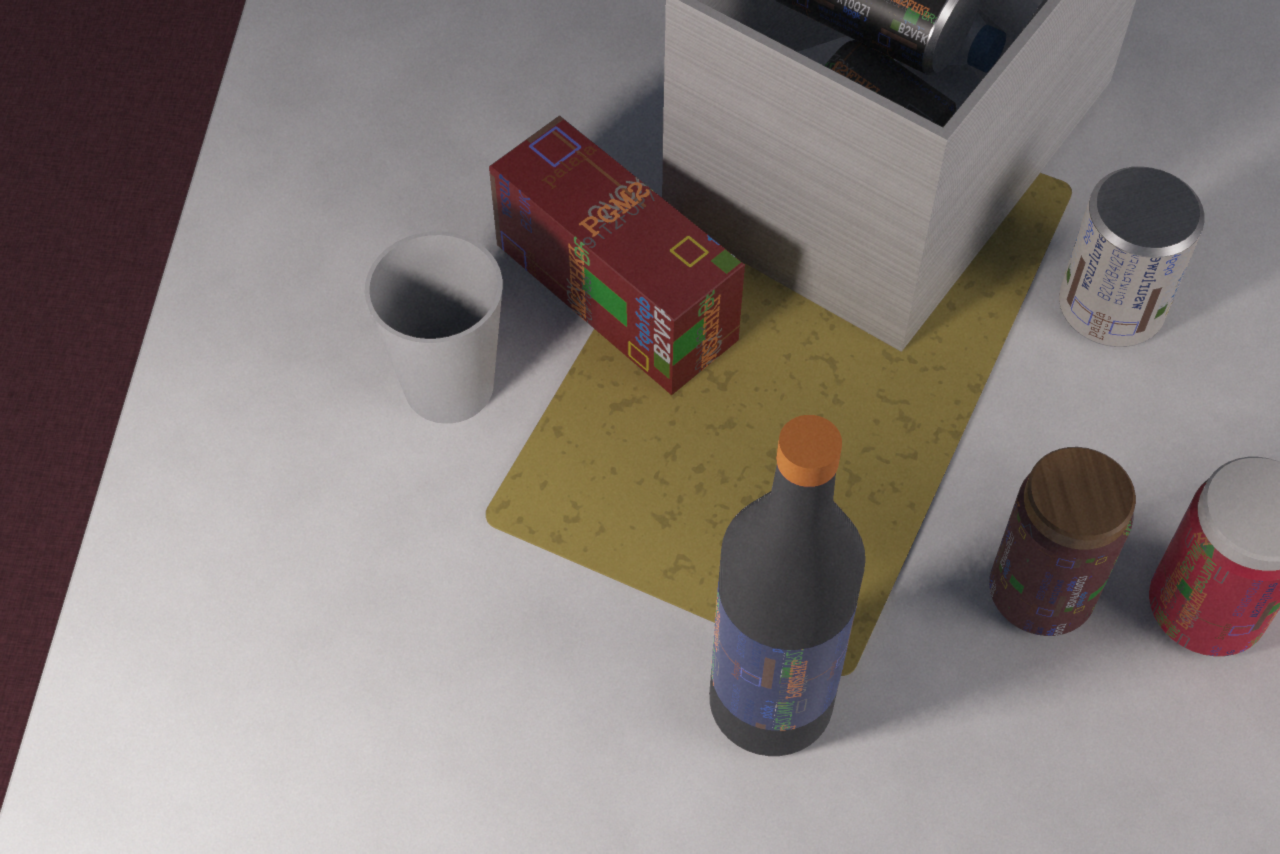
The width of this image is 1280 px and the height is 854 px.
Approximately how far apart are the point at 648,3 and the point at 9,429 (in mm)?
980

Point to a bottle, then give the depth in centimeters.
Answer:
(786,600), 96.4 centimeters

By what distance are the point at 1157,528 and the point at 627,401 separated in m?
0.355

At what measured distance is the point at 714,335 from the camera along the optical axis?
125.1cm

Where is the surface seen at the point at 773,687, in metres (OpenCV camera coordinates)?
(0.074, 0.144, 1.044)

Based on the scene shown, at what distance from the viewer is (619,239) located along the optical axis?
4.012ft

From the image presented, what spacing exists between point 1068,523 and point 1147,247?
0.225 m

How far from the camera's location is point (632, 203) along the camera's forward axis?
4.063 feet

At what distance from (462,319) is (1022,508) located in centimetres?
39.4

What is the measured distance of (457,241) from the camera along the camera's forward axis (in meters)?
1.196

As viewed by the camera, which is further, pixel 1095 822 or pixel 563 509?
pixel 563 509

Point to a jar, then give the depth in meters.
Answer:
[1062, 540], 1.073 meters

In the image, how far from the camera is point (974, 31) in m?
1.285

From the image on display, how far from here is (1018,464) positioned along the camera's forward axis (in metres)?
1.239

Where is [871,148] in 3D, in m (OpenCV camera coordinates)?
(0.141, -0.169, 1.144)

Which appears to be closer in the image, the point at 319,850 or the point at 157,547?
the point at 319,850

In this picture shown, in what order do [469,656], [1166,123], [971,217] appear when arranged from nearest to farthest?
[469,656]
[971,217]
[1166,123]

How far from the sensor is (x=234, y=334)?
50.89 inches

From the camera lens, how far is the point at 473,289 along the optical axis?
4.018ft
